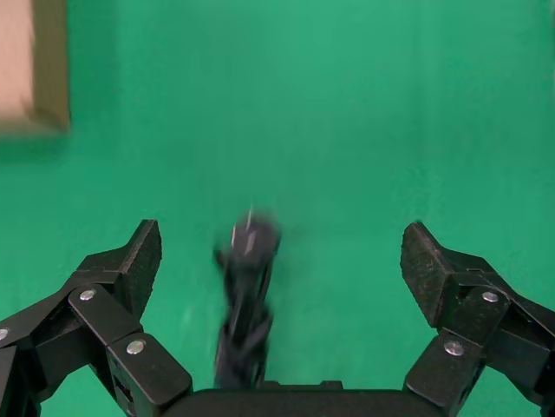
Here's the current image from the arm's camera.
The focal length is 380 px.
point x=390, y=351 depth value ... 29.5 centimetres
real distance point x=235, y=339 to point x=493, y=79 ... 28.0 centimetres
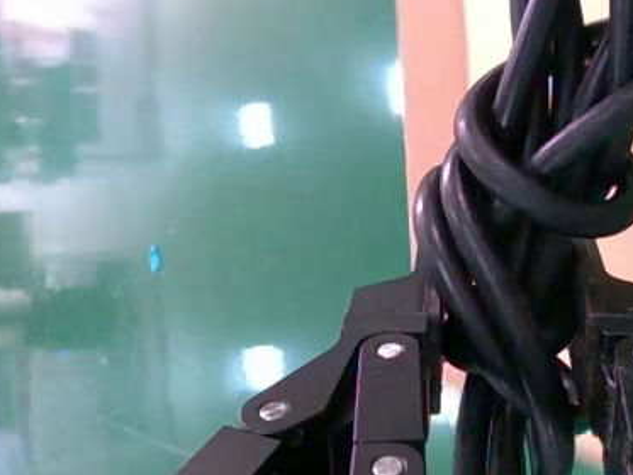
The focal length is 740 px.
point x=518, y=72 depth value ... 13.2 centimetres
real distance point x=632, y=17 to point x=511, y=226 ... 4.3 centimetres
